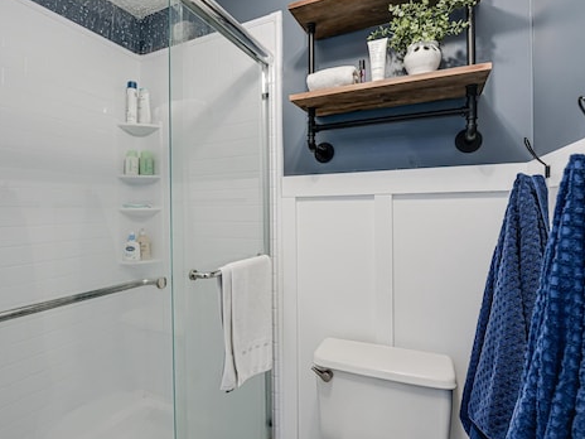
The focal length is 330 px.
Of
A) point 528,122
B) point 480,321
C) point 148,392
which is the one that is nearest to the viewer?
point 480,321

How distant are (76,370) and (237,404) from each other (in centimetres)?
66

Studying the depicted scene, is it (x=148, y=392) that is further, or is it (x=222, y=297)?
(x=148, y=392)

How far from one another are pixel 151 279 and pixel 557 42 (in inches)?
58.5

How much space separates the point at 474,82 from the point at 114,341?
166 cm

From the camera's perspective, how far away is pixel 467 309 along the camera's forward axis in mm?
1156

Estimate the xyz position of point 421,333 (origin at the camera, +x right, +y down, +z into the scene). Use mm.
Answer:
(456, 407, 1207)

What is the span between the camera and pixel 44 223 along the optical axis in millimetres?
1125

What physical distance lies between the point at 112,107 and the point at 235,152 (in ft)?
1.70

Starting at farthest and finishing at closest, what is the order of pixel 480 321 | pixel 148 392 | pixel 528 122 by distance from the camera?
pixel 148 392 → pixel 528 122 → pixel 480 321

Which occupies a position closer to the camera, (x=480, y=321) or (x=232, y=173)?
(x=480, y=321)

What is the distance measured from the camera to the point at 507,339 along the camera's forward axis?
80 centimetres

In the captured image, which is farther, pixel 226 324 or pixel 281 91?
pixel 281 91

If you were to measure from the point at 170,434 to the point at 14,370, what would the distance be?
587 millimetres

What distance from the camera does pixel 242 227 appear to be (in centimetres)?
132

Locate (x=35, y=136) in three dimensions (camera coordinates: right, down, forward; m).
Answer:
(-0.91, -0.29, 1.10)

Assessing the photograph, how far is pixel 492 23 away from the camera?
3.70 feet

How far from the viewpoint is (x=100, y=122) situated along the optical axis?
125 cm

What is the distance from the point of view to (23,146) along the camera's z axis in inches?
42.0

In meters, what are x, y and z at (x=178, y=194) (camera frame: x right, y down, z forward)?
(-0.41, -0.09, 1.13)

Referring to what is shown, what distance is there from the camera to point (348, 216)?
4.25ft

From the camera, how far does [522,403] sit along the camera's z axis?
50 cm

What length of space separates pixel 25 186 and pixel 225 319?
83 centimetres
